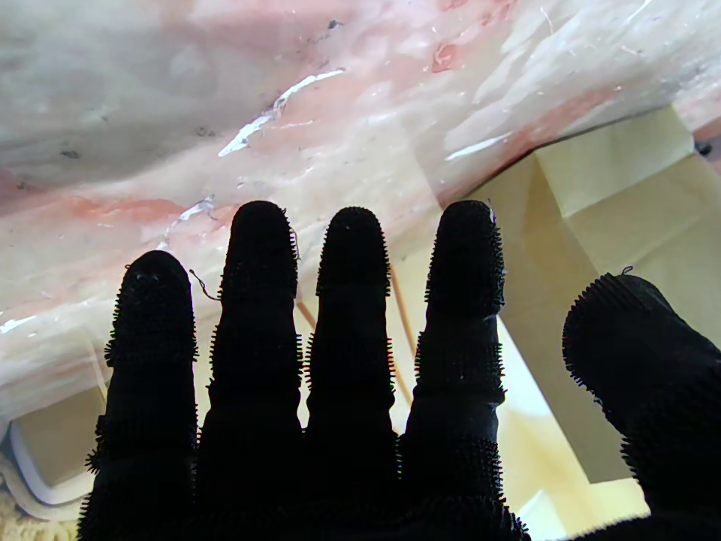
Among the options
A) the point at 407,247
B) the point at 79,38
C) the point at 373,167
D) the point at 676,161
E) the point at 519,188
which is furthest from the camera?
the point at 407,247

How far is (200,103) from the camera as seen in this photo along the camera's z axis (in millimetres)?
94

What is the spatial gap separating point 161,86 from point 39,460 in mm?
521

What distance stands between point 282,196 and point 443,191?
167 mm

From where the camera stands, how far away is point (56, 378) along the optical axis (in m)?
0.31

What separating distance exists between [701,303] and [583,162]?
0.461ft

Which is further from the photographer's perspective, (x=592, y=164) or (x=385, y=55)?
(x=592, y=164)

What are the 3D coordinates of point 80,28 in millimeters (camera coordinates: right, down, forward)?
(-45, -39, 65)

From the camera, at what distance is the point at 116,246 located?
14.3 centimetres

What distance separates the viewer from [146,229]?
0.462ft

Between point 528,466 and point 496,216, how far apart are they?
505mm

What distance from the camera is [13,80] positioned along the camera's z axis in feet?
0.22

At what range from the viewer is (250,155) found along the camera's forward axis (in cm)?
12.7

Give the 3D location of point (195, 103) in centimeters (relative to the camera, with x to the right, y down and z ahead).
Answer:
(-3.8, -3.9, 9.4)

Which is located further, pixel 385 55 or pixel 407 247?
pixel 407 247

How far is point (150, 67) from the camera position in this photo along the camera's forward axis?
7.8 centimetres

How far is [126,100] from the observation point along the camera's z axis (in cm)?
8.3

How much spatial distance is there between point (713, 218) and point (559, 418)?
8.46 inches

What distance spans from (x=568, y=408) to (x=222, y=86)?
37.3 cm

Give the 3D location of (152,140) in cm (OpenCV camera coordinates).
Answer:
(-5.1, -3.2, 9.9)

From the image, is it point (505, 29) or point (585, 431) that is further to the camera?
point (585, 431)

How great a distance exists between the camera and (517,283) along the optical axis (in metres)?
0.36

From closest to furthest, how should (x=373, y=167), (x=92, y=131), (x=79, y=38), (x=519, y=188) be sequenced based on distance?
(x=79, y=38) < (x=92, y=131) < (x=373, y=167) < (x=519, y=188)
